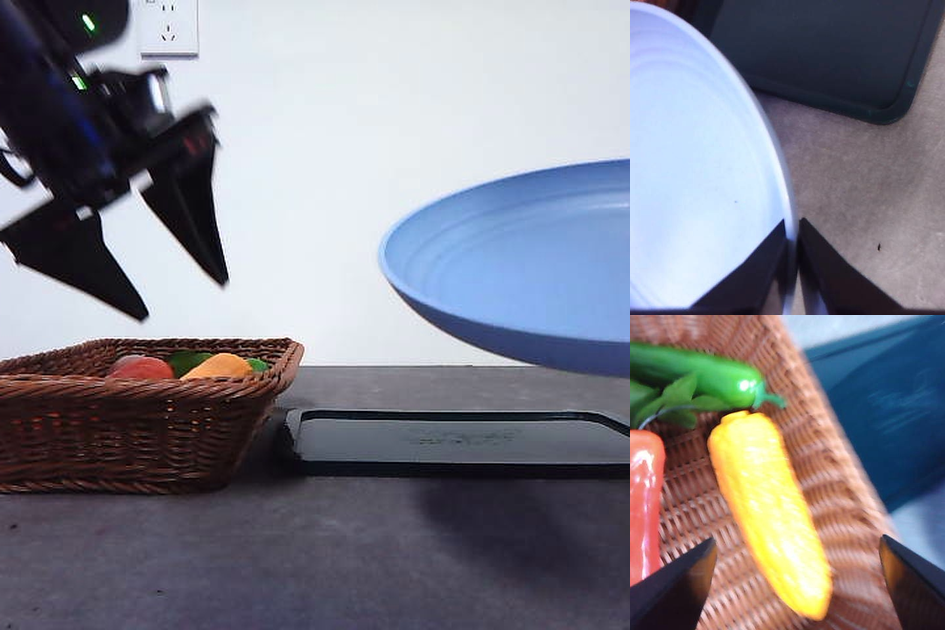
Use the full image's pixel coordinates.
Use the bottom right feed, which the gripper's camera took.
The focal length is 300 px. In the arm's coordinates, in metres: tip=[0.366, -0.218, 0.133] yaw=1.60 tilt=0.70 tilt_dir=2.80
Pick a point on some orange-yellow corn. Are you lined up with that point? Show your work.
Orange-yellow corn: at (771, 519)
Where the gripper would land if lowered vertically: (771, 549)
Error right in the picture ≈ -0.001 m
Error up in the picture ≈ 0.018 m
Picture right, in the arm's axes = (cos(yaw), sin(yaw)) = (cos(1.60), sin(1.60)) = (-0.029, 1.000)
Picture up, in the arm's axes = (-sin(yaw), cos(yaw)) = (-1.000, -0.029)
Move = error right * picture right + error up * picture up = -0.001 * (-0.029, 1.000) + 0.018 * (-1.000, -0.029) = (-0.018, -0.002) m
New position = tip + move = (0.366, -0.218) + (-0.018, -0.002) = (0.348, -0.220) m
Distance to move = sqrt((-0.018)^2 + (-0.002)^2) = 0.018 m
Lined up (within 0.02 m)? 0.018 < 0.02, so yes
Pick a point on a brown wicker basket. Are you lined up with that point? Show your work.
Brown wicker basket: at (840, 493)
Where the gripper would land if lowered vertically: (771, 549)
Error right in the picture ≈ 0.044 m
Error up in the picture ≈ 0.037 m
Picture right, in the arm's axes = (cos(yaw), sin(yaw)) = (cos(1.60), sin(1.60)) = (-0.029, 1.000)
Picture up, in the arm's axes = (-sin(yaw), cos(yaw)) = (-1.000, -0.029)
Move = error right * picture right + error up * picture up = 0.044 * (-0.029, 1.000) + 0.037 * (-1.000, -0.029) = (-0.038, 0.043) m
New position = tip + move = (0.366, -0.218) + (-0.038, 0.043) = (0.328, -0.175) m
Distance to move = sqrt((-0.038)^2 + 0.043^2) = 0.057 m
Lined up (within 0.02 m)? 0.057 >= 0.02, so no
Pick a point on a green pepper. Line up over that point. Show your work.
Green pepper: at (683, 370)
Where the gripper would land if lowered vertically: (771, 549)
Error right in the picture ≈ -0.061 m
Error up in the picture ≈ 0.111 m
Picture right, in the arm's axes = (cos(yaw), sin(yaw)) = (cos(1.60), sin(1.60)) = (-0.029, 1.000)
Picture up, in the arm's axes = (-sin(yaw), cos(yaw)) = (-1.000, -0.029)
Move = error right * picture right + error up * picture up = -0.061 * (-0.029, 1.000) + 0.111 * (-1.000, -0.029) = (-0.109, -0.064) m
New position = tip + move = (0.366, -0.218) + (-0.109, -0.064) = (0.257, -0.282) m
Distance to move = sqrt((-0.109)^2 + (-0.064)^2) = 0.126 m
Already lined up (within 0.02 m)? 0.126 >= 0.02, so no
